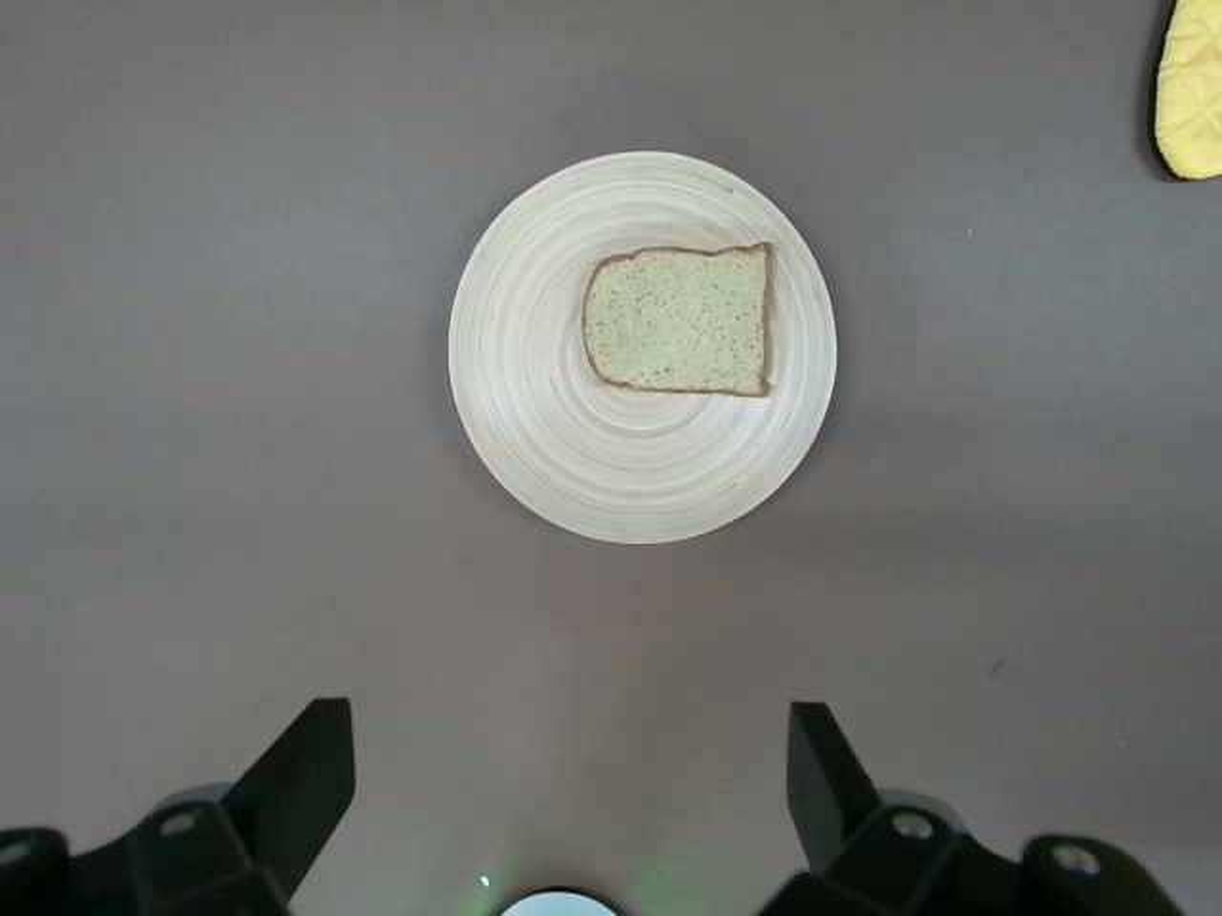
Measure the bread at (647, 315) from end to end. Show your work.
True span: about 14.4 cm
Opposite edges: (582, 314), (766, 319)
Span in the image = sqrt((766 - 582)^2 + (319 - 314)^2) = 184 px
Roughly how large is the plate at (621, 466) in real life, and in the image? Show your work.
True span: about 31.2 cm
Opposite edges: (555, 174), (729, 522)
Span in the image = sqrt((729 - 555)^2 + (522 - 174)^2) = 389 px
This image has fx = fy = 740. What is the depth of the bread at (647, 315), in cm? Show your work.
Distance = focal length * true span / span in the image = 740 * 14.4 / 184 = 57.9 cm
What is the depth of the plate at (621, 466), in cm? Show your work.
Distance = focal length * true span / span in the image = 740 * 31.2 / 389 = 59.4 cm
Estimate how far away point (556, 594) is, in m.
0.662
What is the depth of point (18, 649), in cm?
68.8
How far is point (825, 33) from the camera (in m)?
0.568
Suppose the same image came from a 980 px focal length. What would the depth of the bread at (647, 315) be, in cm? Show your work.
Distance = focal length * true span / span in the image = 980 * 14.4 / 184 = 76.7 cm
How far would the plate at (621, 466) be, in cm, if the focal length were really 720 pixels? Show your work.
Distance = focal length * true span / span in the image = 720 * 31.2 / 389 = 57.7 cm
